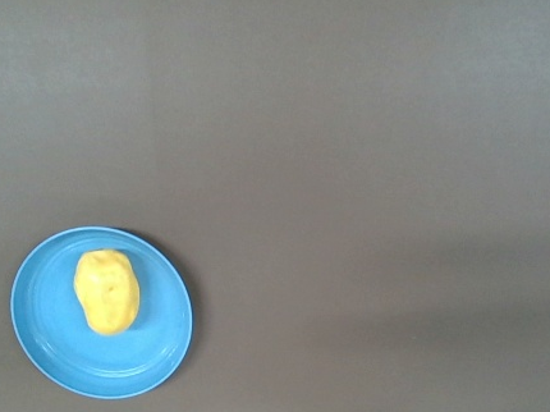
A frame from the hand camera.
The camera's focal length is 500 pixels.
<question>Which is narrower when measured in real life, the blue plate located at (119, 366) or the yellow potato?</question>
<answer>The yellow potato.</answer>
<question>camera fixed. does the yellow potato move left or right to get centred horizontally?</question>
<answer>Right.</answer>
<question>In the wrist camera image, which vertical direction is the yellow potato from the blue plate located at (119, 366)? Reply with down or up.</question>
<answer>Up.</answer>
